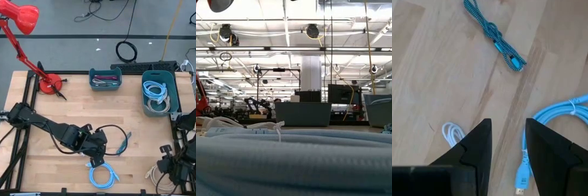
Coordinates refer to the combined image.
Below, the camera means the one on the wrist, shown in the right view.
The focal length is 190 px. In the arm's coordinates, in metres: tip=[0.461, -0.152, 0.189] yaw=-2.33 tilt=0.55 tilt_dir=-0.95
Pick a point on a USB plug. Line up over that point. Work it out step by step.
USB plug: pixel (521, 180)
Where the gripper would land: (483, 126)
Offset right in the image ≈ 0.053 m
Offset up in the image ≈ -0.075 m
Image right, in the arm's axes = (cos(yaw), sin(yaw)) = (cos(-2.33), sin(-2.33)) = (-0.688, -0.725)
Image up, in the arm's axes = (-sin(yaw), cos(yaw)) = (0.725, -0.688)
Move = offset right × image right + offset up × image up = 0.053 × (-0.688, -0.725) + (-0.075) × (0.725, -0.688) = (-0.091, 0.013) m
New position = tip + move = (0.461, -0.152) + (-0.091, 0.013) = (0.370, -0.139) m
Distance to move = √((-0.091)² + 0.013²) = 0.092 m
Lined up before the move (within 0.02 m)? 0.092 ≥ 0.02, so no
